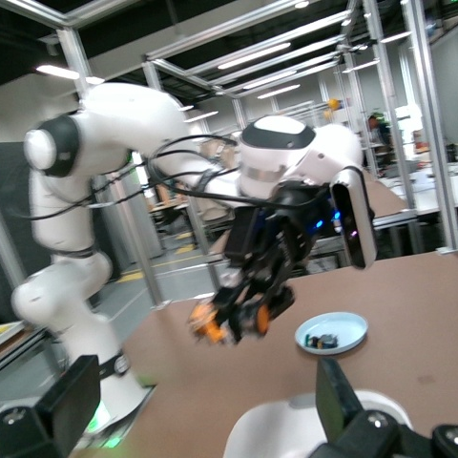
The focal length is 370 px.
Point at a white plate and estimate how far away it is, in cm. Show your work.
Location: (344, 324)
Opposite edges: (295, 333), (365, 333)
Size in pixels = 365 - 295 = 70 px
Real size ≈ 18.1 cm
Distance = focal length × real size / size in pixels = 370 × 18.1 / 70 = 95.7 cm
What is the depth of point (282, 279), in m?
0.473
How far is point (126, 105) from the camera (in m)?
0.618
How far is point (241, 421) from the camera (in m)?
0.531
